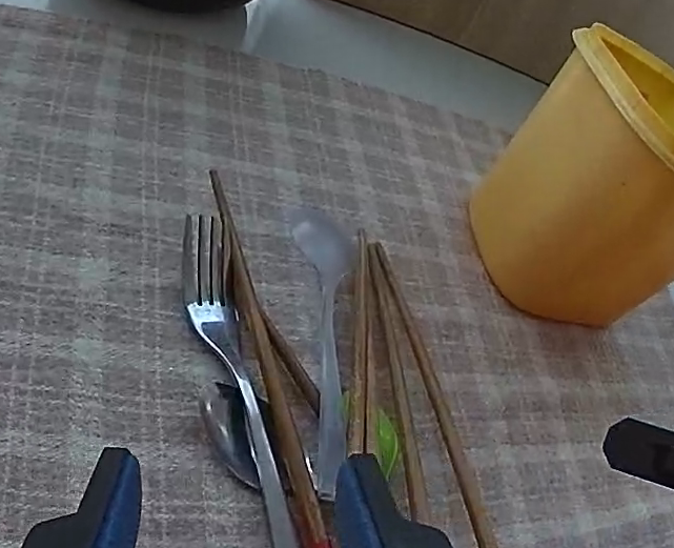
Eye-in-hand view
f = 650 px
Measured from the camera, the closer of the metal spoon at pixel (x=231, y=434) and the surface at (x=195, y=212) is the metal spoon at pixel (x=231, y=434).
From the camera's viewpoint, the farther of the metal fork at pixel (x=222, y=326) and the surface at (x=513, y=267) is the surface at (x=513, y=267).
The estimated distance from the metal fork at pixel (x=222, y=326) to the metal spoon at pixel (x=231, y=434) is 4.8 centimeters.
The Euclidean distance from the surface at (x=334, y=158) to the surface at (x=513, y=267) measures 11.8 centimeters.
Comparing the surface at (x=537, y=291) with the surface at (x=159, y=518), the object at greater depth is the surface at (x=537, y=291).
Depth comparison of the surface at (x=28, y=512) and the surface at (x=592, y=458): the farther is the surface at (x=592, y=458).
